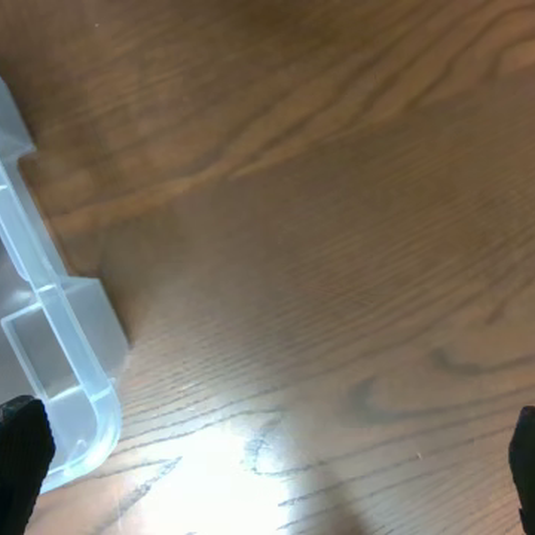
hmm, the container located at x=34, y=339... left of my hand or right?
Left

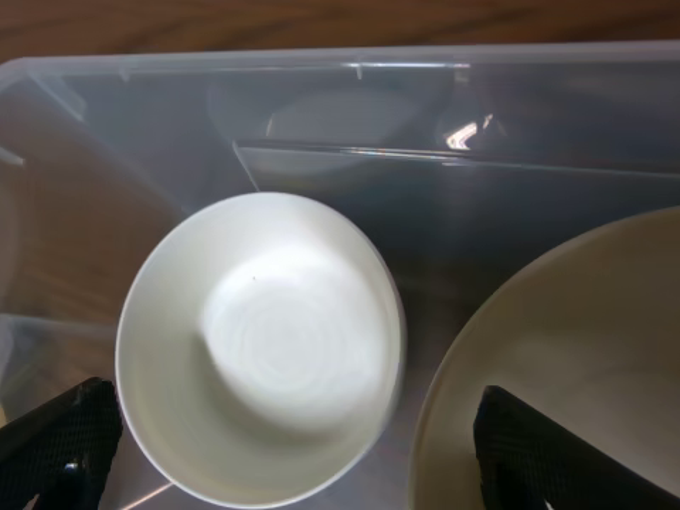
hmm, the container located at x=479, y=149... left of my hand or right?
Right

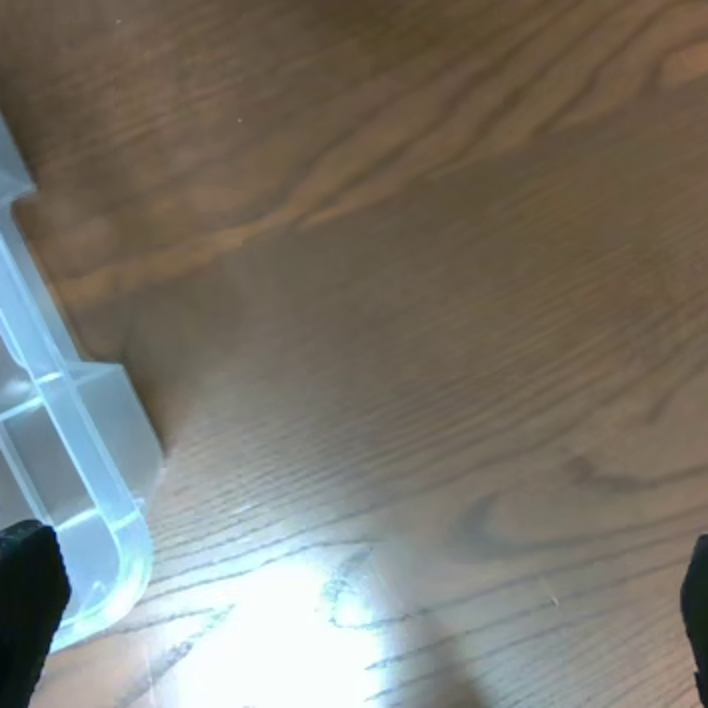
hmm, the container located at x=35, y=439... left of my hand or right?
Left

